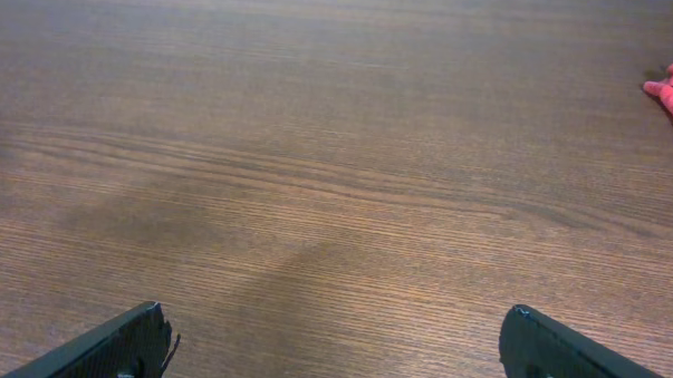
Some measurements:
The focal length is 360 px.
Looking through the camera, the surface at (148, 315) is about 8.6 cm away.
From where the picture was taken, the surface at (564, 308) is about 21.8 cm away.
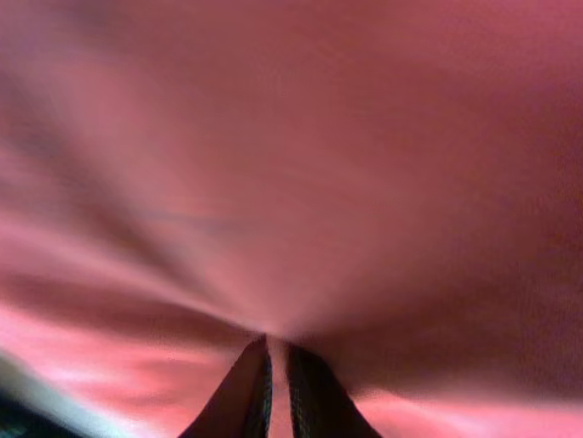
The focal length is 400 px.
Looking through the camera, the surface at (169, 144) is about 8.1 cm away.
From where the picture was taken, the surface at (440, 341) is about 8.5 cm away.
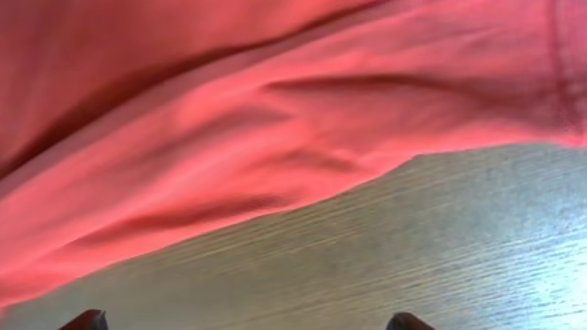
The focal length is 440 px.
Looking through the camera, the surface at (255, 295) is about 25.3 cm away.
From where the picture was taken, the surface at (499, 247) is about 23.5 cm away.
